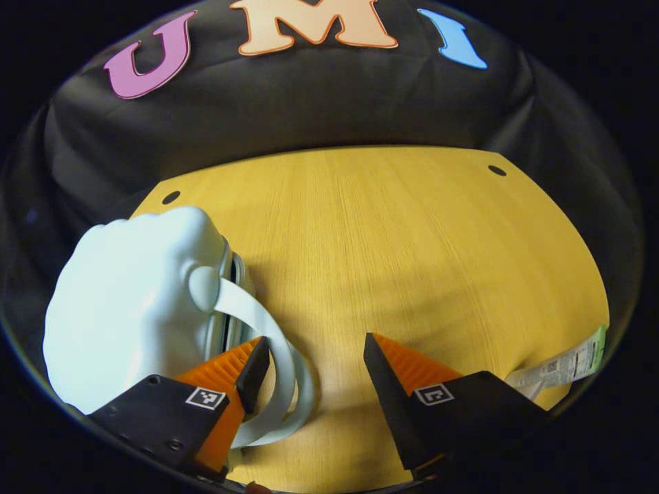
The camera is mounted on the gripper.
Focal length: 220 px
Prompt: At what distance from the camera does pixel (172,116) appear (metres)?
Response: Approx. 0.328 m.

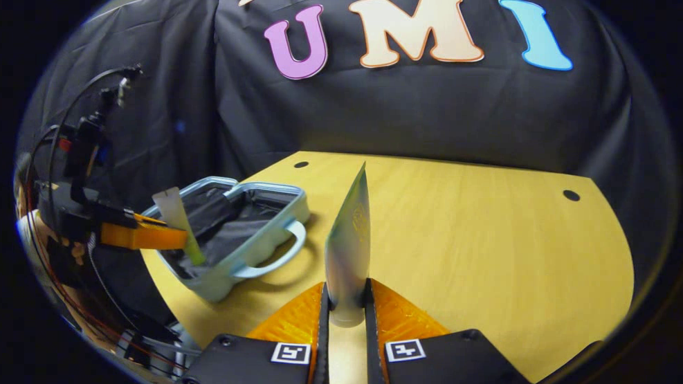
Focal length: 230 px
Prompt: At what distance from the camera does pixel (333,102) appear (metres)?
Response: Approx. 0.678 m.

